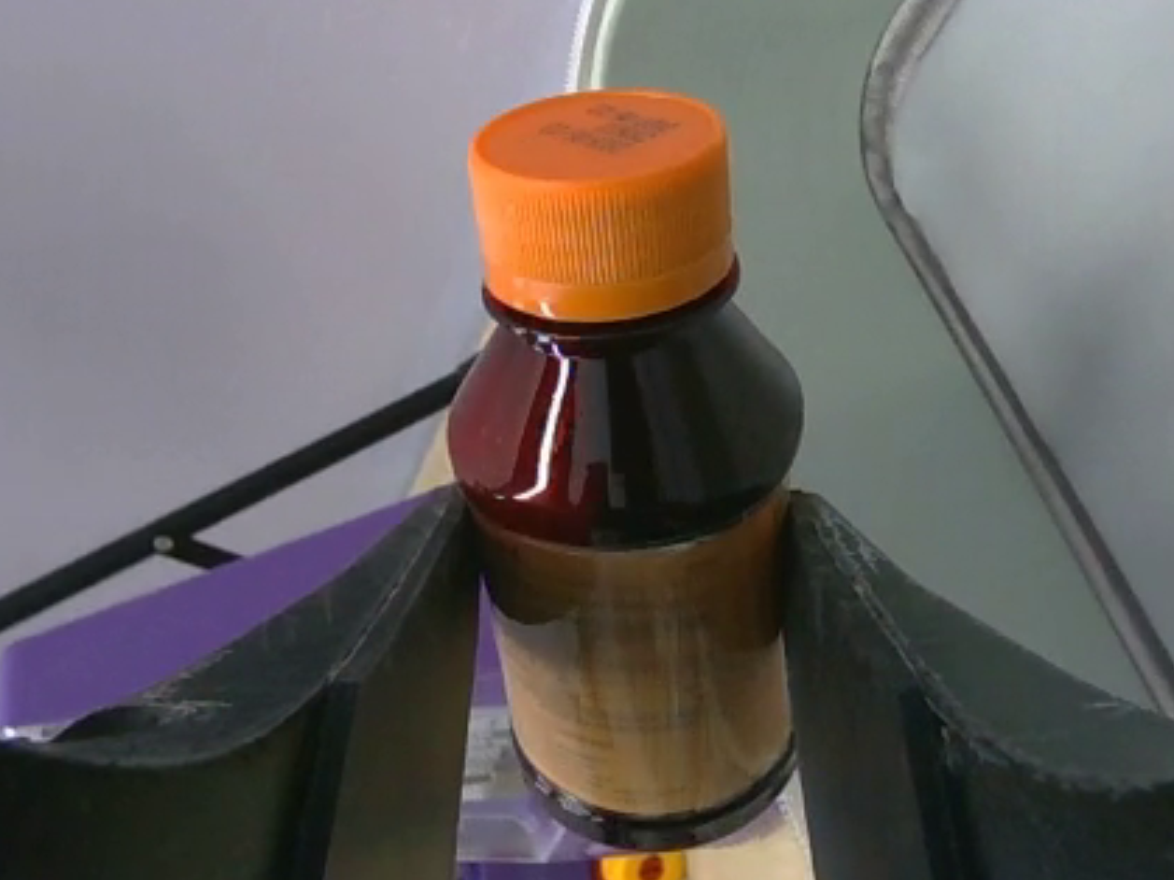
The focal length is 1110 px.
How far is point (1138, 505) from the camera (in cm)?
20.3
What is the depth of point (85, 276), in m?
0.453
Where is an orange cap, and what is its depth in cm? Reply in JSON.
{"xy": [603, 186], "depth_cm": 10.7}
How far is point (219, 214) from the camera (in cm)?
44.2
